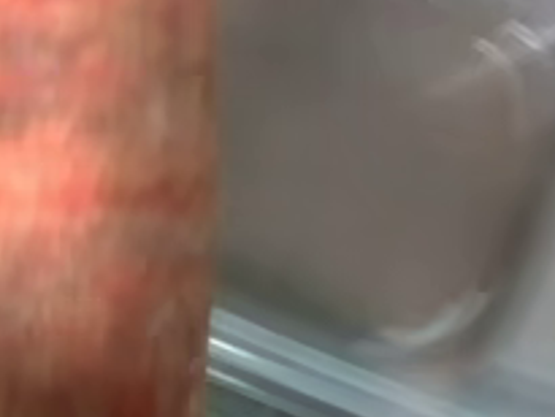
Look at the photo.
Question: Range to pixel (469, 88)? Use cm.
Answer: I'd estimate 27.7cm.

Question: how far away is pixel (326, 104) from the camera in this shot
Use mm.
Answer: I'd say 269mm.

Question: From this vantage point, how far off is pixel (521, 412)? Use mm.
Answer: 224mm or so.

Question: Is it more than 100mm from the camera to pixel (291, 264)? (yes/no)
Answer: Yes.

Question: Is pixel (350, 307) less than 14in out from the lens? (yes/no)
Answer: Yes.

